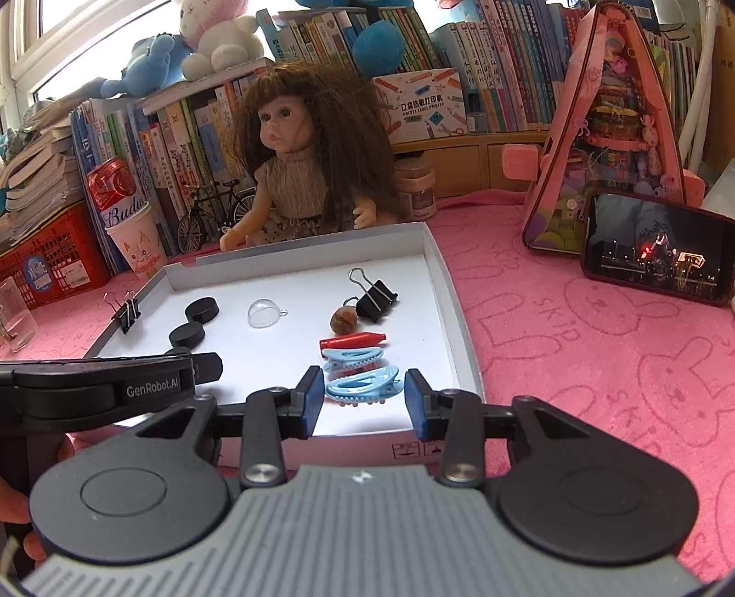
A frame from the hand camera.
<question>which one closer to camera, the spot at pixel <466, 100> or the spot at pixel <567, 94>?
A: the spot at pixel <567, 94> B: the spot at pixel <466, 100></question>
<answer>A</answer>
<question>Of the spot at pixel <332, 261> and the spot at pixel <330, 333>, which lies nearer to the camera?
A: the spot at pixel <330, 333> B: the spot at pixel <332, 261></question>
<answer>A</answer>
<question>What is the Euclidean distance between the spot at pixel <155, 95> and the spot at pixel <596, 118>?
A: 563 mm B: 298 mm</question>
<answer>A</answer>
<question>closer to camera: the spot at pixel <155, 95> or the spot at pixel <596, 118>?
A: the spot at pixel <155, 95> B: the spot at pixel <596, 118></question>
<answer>B</answer>
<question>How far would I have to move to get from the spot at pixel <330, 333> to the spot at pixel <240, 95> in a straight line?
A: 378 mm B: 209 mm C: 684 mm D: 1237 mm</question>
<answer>A</answer>
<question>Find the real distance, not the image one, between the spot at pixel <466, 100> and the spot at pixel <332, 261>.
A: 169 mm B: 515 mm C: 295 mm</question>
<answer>C</answer>
